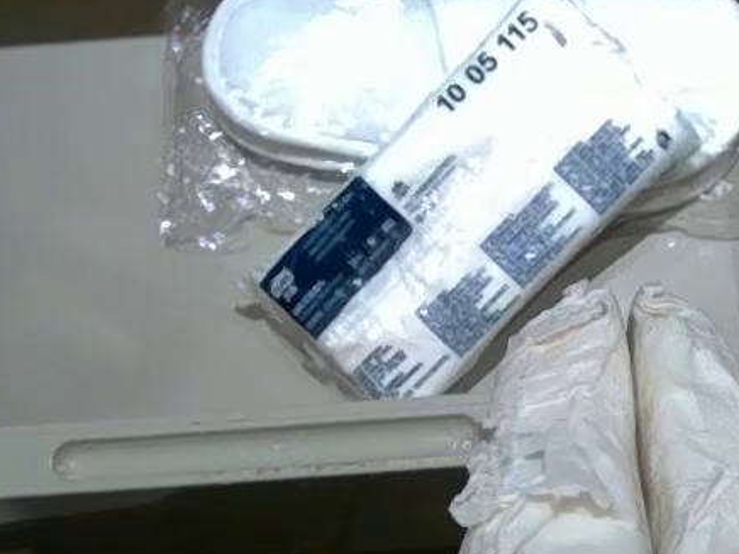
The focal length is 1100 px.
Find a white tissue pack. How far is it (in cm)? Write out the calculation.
Position in the image: (544, 136)
Endpoints: (336, 370), (622, 50)
Apparent span = √((622 - 336)² + (370 - 50)²) = 429 px
True span ≈ 19.3 cm
Depth = focal length × true span / apparent span = 1100 × 19.3 / 429 = 49.5 cm
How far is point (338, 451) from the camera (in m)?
0.313
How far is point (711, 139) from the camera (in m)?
0.514
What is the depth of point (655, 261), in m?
0.542
